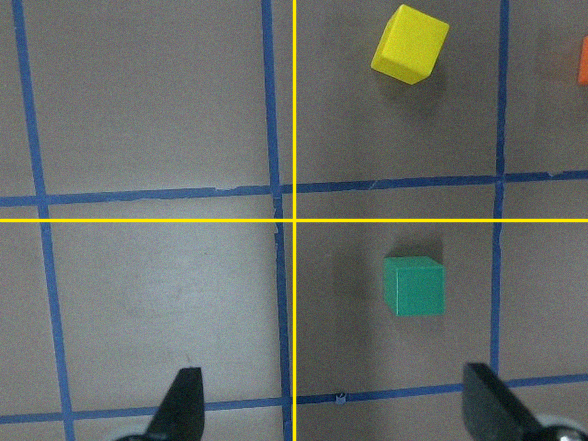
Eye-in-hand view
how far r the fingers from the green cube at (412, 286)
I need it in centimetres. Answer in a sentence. From the fingertips, the distance to the green cube at (412, 286) comes to 27.5 cm.
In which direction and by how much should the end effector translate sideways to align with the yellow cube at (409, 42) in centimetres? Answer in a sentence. The arm's lateral step to align the jaws with the yellow cube at (409, 42) is 8.8 cm to the right.
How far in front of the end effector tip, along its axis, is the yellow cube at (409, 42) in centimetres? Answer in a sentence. The gripper's remaining advance to be level with the yellow cube at (409, 42) is 24.9 cm.
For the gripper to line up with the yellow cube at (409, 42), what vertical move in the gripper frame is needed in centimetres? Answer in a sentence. In the wrist view, the vertical jog that puts the tool tip in line with the yellow cube at (409, 42) is 19.3 cm up.
